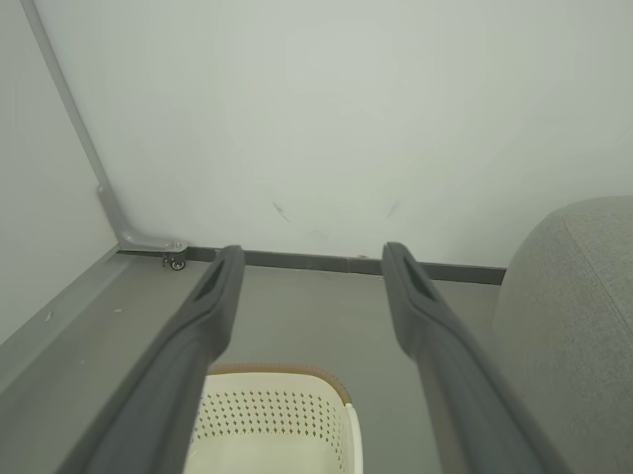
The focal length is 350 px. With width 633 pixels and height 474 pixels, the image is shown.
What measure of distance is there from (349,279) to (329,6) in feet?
1.945

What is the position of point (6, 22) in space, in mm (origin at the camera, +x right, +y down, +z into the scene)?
(-655, -458, 716)

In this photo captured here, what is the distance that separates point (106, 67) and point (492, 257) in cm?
98.8

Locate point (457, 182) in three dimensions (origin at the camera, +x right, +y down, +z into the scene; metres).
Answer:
(0.290, -0.112, 0.753)

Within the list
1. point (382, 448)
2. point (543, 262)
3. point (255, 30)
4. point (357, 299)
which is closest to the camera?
point (543, 262)

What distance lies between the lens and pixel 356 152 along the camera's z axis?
0.769 m

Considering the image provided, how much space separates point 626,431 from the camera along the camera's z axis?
253mm

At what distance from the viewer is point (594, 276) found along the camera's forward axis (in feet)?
1.195

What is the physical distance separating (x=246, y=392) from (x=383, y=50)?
2.090ft

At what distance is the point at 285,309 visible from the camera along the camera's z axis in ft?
2.803

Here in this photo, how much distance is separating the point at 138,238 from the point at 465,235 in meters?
0.900

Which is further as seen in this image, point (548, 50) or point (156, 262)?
point (156, 262)

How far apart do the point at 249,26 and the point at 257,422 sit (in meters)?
0.729

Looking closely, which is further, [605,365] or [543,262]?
[543,262]

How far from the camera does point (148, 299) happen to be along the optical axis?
90.8cm

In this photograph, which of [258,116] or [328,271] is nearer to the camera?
[258,116]

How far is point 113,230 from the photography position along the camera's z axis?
100.5cm

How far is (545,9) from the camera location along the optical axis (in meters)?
0.570

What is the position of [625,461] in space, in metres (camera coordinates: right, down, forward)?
(0.228, 0.164, 0.244)

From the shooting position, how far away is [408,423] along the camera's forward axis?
59.8cm

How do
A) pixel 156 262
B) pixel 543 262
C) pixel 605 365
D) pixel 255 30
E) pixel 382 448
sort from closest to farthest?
pixel 605 365 → pixel 543 262 → pixel 382 448 → pixel 255 30 → pixel 156 262

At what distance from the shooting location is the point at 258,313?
0.846 m

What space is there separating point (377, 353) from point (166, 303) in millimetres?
557
